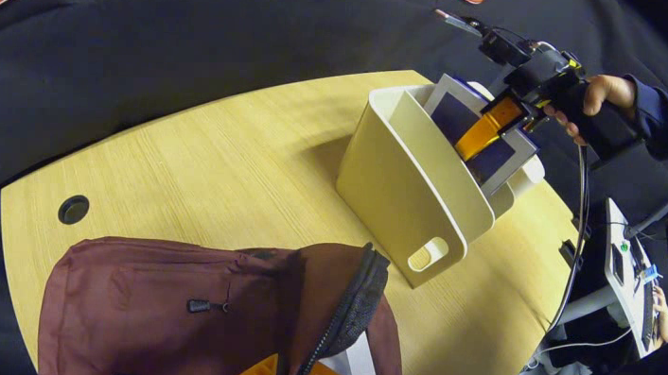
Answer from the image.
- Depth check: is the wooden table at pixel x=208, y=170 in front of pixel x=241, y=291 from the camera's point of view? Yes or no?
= no
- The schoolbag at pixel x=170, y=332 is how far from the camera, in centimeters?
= 24.4
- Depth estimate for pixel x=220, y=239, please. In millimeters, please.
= 394
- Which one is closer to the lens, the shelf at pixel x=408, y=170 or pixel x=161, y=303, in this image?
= pixel x=161, y=303
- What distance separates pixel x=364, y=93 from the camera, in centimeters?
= 75.5
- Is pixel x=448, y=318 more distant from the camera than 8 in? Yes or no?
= yes
